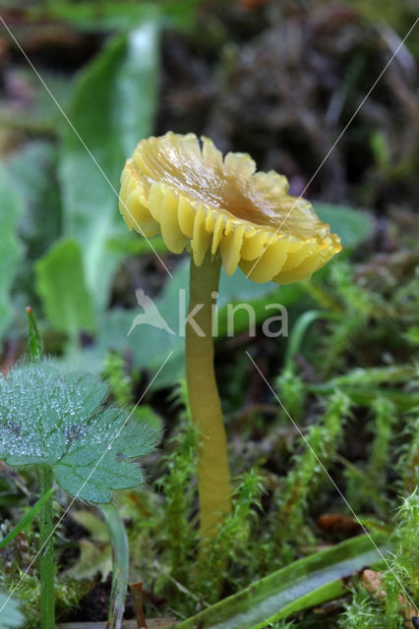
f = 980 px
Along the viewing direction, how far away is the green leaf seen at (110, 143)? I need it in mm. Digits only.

208

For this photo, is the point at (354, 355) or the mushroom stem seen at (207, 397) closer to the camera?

mushroom stem seen at (207, 397)

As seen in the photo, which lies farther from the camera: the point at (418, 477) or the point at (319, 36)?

point at (319, 36)

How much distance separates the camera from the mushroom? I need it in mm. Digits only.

112

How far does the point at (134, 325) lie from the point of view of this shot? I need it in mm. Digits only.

180

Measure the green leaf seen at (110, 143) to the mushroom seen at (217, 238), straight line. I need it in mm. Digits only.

102

